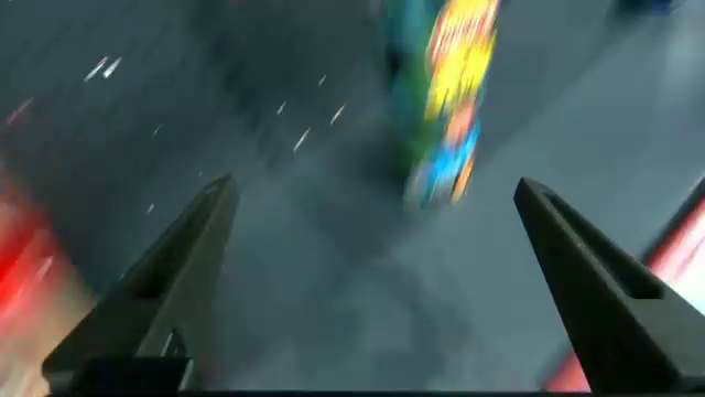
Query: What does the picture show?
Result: A blurry view from between two black gripper fingers shows a dark grey surface with a colorful package near the top, a blurred red object on the left and a red and white object on the right.
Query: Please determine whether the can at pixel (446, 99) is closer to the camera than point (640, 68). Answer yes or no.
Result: Yes
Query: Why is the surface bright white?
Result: The surface isn't bright white; it is dark grey.
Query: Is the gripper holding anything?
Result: No, the gripper's jaws are open and not holding anything.
